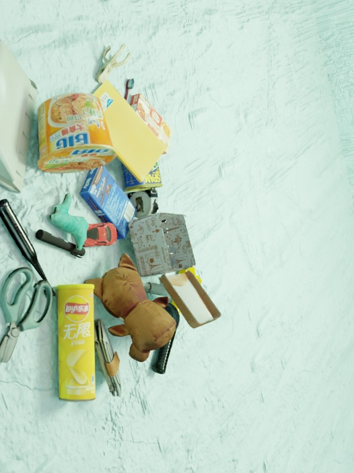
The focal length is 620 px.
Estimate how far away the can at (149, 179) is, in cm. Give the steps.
Edges: (123, 179), (160, 176)
True size ≈ 8.4 cm
Size in the image = sqrt((160 - 123)^2 + (179 - 176)^2) = 37 px
Distance = focal length * true size / size in the image = 620 * 8.4 / 37 = 140.8 cm
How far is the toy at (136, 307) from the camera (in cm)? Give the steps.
Edges: (105, 273), (162, 346)
True size ≈ 18.9 cm
Size in the image = sqrt((162 - 105)^2 + (346 - 273)^2) = 93 px
Distance = focal length * true size / size in the image = 620 * 18.9 / 93 = 126.0 cm
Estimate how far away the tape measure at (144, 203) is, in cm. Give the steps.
Edges: (128, 197), (157, 192)
True size ≈ 6.6 cm
Size in the image = sqrt((157 - 128)^2 + (197 - 192)^2) = 29 px
Distance = focal length * true size / size in the image = 620 * 6.6 / 29 = 141.1 cm
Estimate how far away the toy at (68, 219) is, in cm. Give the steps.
Edges: (54, 207), (86, 238)
True size ≈ 8.6 cm
Size in the image = sqrt((86 - 54)^2 + (238 - 207)^2) = 45 px
Distance = focal length * true size / size in the image = 620 * 8.6 / 45 = 118.5 cm
